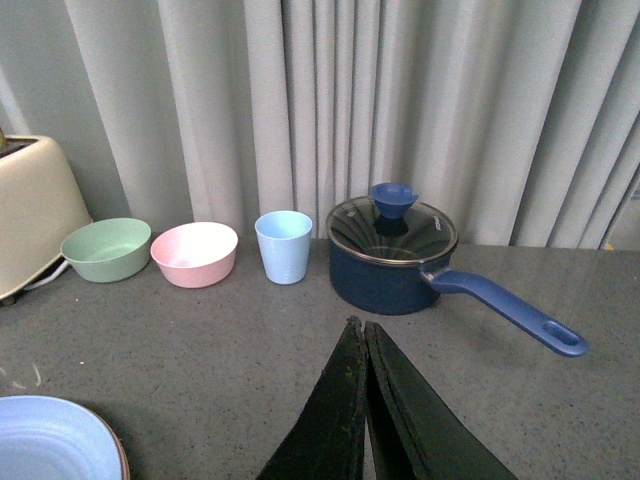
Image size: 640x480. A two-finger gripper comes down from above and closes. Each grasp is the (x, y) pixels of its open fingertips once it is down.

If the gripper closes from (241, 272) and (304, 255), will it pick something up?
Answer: No

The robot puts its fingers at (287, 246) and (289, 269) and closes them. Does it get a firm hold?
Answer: Yes

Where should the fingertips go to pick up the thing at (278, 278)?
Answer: [[260, 262], [317, 243]]

